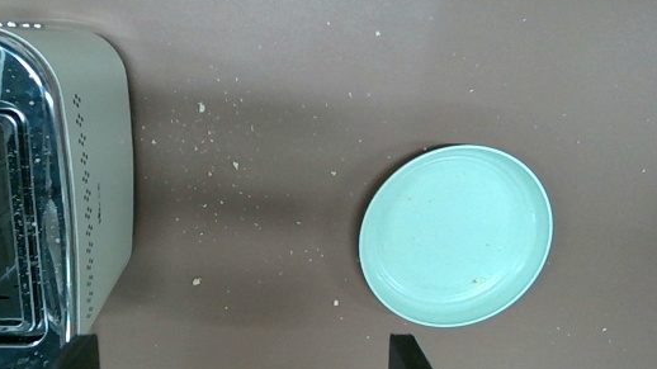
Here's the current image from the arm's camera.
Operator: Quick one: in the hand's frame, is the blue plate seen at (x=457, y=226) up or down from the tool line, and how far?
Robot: 1.5 inches down.
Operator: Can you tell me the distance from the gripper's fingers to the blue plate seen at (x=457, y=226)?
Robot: 15.7 inches.
